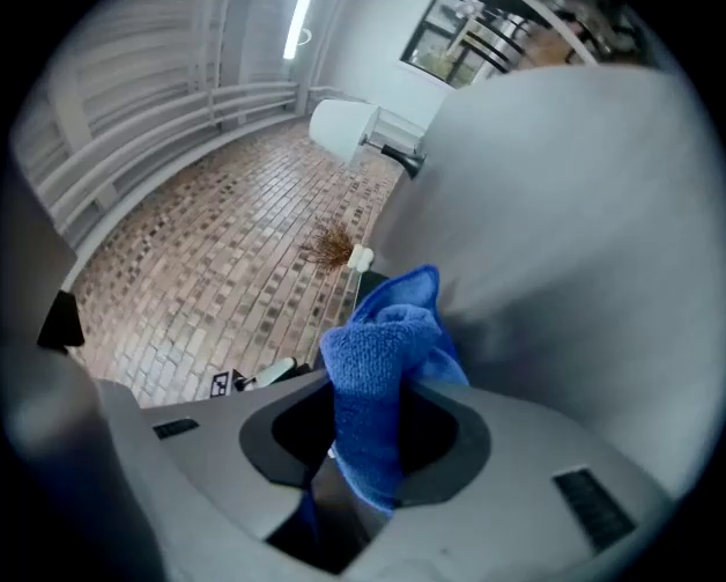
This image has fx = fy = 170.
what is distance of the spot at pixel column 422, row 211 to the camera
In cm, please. 33.5 cm
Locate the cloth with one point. column 387, row 341
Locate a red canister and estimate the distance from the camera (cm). red canister not visible
